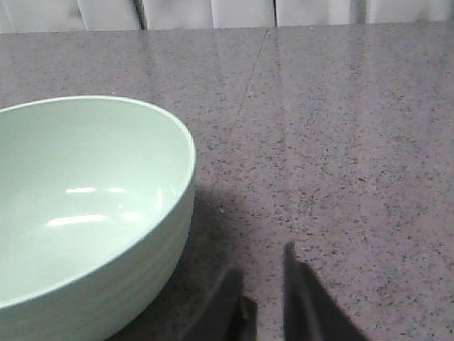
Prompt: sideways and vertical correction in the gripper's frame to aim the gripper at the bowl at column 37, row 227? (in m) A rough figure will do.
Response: 0.16 metres left, 0.11 metres down

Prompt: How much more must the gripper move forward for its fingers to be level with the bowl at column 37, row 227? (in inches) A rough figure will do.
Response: 10 inches

